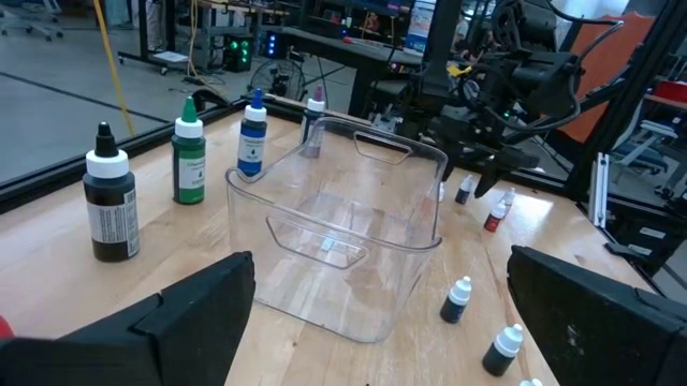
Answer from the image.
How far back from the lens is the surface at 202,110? The surface at 202,110 sits 0.64 m from the camera.
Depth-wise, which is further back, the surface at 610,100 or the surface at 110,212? Between the surface at 610,100 and the surface at 110,212, the more distant from the lens is the surface at 610,100.
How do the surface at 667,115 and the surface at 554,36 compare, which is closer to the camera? Depth-wise, of the surface at 667,115 and the surface at 554,36, the nearer is the surface at 554,36.
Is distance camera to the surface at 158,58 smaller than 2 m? No.
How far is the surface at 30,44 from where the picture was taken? From the viewpoint of this photo, the surface at 30,44 is 3.31 m away.
